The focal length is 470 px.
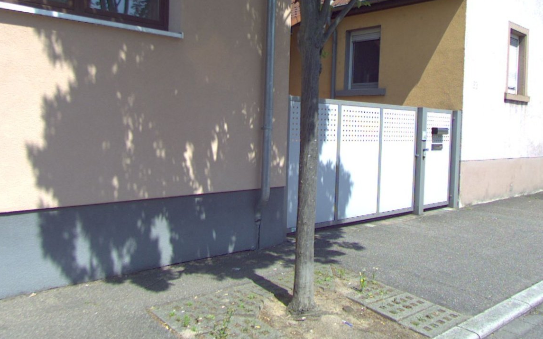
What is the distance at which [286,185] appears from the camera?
5.77 m

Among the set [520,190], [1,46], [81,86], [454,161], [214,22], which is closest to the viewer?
[1,46]

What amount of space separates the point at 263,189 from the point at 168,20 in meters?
2.03

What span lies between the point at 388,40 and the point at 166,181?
6989 mm

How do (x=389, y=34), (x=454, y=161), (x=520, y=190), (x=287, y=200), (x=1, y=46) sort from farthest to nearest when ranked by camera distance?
1. (x=520, y=190)
2. (x=389, y=34)
3. (x=454, y=161)
4. (x=287, y=200)
5. (x=1, y=46)

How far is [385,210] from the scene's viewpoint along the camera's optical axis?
7.48m

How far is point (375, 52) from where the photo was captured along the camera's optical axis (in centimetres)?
1038

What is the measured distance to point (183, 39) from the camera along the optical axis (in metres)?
4.49

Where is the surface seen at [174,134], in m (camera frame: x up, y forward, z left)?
(0.33, 4.53, 0.95)

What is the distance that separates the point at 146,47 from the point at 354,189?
3.82 meters

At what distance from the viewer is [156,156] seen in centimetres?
442

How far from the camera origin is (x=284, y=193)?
568 cm

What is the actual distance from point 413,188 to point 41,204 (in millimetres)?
5984

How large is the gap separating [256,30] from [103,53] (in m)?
1.80

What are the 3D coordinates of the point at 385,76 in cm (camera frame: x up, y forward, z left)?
(190, 1001, -241)

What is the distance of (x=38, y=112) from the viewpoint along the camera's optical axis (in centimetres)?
365

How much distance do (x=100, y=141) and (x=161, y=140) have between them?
607mm

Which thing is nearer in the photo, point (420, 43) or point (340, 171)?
point (340, 171)

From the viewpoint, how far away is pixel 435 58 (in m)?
9.21

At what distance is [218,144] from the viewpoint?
492 centimetres

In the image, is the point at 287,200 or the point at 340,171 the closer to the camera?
the point at 287,200

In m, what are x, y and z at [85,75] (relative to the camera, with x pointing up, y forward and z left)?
(0.76, 3.88, 1.58)

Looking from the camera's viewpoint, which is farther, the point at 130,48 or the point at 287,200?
the point at 287,200
